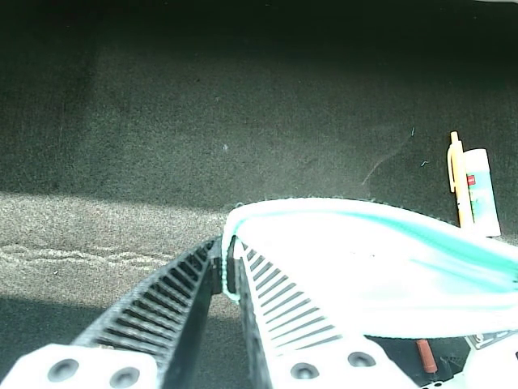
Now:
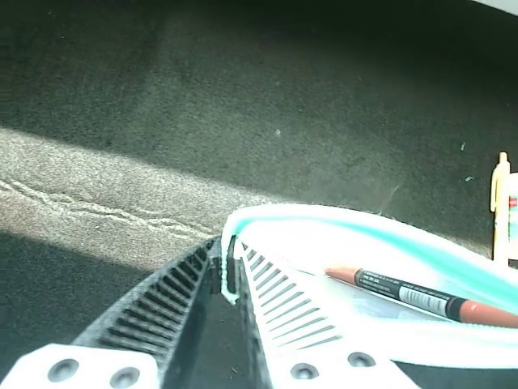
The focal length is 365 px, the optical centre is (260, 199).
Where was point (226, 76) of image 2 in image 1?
[164, 100]
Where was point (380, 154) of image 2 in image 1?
[331, 153]
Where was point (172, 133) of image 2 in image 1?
[119, 165]
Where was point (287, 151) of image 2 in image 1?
[238, 164]
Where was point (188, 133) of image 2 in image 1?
[136, 163]
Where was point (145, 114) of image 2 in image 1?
[88, 151]
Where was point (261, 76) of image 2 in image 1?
[200, 95]
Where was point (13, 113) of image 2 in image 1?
out of view
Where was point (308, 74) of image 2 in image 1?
[247, 86]
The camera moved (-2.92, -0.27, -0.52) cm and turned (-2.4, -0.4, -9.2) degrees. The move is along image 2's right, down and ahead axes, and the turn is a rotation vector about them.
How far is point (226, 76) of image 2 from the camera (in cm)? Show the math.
Match in image 1: (164, 100)
Lens distortion: small
Corrected for the turn = (164, 100) rotated by (2.4, 0.4, 9.2) degrees = (184, 70)
Disparity in x = 184 − 226 = -42 px
Pixels from centre = 184 − 260 = -76 px
Depth = (focal length × move right − pixels from centre × move ahead) ÷ disparity = (365 × (-2.92) − (-76) × (-0.52)) ÷ (-42) = (-1065.8 − 39.52) ÷ (-42) = -1105.32 ÷ (-42) = 26.3 cm
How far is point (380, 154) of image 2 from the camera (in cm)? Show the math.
Match in image 1: (331, 153)
Lens distortion: small
Corrected for the turn = (331, 153) rotated by (2.4, 0.4, 9.2) degrees = (342, 150)
Disparity in x = 342 − 380 = -38 px
Pixels from centre = 342 − 260 = 82 px
Depth = (focal length × move right − pixels from centre × move ahead) ÷ disparity = (365 × (-2.92) − 82 × (-0.52)) ÷ (-38) = (-1065.8 − (-42.64)) ÷ (-38) = -1023.16 ÷ (-38) = 26.9 cm
